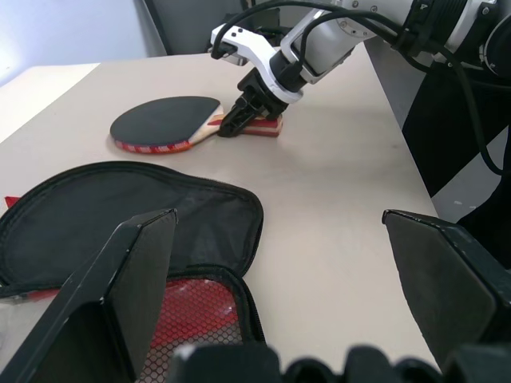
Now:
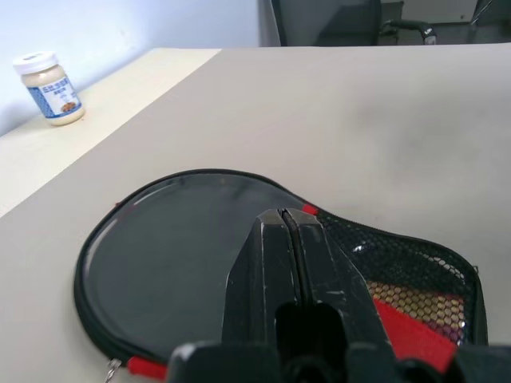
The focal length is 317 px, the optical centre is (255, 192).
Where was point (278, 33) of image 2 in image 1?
[162, 44]
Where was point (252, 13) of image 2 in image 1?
[133, 26]
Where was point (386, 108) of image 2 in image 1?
[231, 99]
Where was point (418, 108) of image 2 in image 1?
hidden
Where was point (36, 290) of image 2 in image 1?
out of view
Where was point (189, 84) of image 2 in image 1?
[70, 98]
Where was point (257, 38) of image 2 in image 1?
[143, 49]
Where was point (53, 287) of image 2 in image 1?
out of view
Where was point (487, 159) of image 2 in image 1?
[293, 125]
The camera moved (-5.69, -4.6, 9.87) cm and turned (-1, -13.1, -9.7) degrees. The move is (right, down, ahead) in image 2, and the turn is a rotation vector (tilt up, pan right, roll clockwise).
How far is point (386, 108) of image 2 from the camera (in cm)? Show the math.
Match in image 1: (231, 99)
Lens distortion: small
With the camera's turn undone = (231, 99) rotated by (1, 13.1, 9.7) degrees = (321, 95)
Disparity in x = 321 − 386 = -65 px
Pixels from centre = 321 − 255 = 66 px
Depth = (focal length × move right − pixels from centre × move ahead) ÷ disparity = (317 × (-5.69) − 66 × 9.87) ÷ (-65) = (-1803.73 − 651.42) ÷ (-65) = -2455.15 ÷ (-65) = 37.8 cm
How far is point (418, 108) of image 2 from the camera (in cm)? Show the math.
Match in image 1: hidden, so can't triangulate
Depth ≈ 36.3 cm
